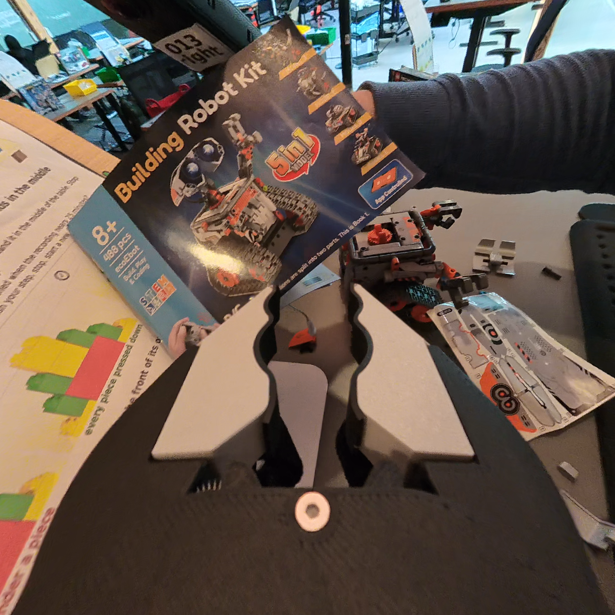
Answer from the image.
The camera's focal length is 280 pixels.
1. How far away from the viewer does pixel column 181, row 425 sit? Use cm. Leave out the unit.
6.8
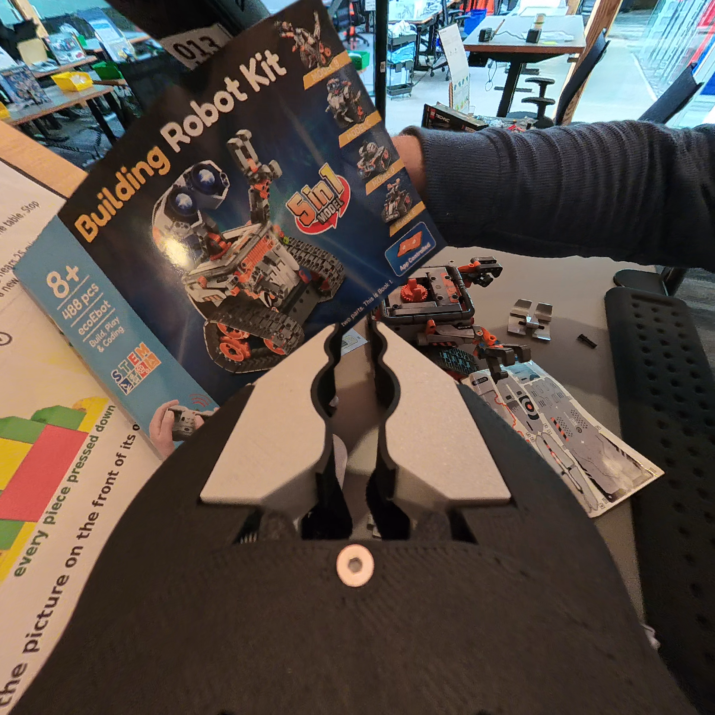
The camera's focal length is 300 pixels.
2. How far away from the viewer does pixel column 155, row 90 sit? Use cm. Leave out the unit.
239.6
